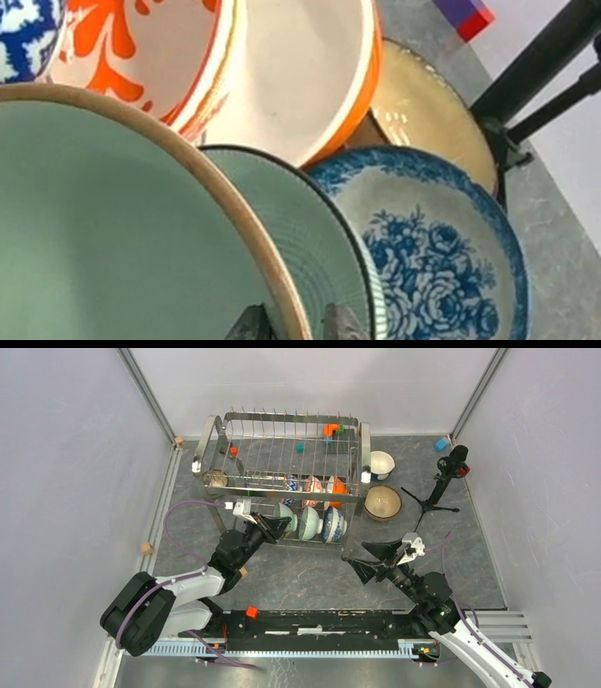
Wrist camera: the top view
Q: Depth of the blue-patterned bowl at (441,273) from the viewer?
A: 301 millimeters
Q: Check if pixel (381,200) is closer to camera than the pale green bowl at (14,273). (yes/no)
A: No
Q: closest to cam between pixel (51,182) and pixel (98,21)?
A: Pixel (51,182)
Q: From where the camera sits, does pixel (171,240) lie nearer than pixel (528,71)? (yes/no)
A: Yes
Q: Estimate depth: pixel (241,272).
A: 150 millimeters
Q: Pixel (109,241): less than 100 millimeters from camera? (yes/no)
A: No
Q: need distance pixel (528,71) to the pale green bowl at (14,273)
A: 523 millimeters
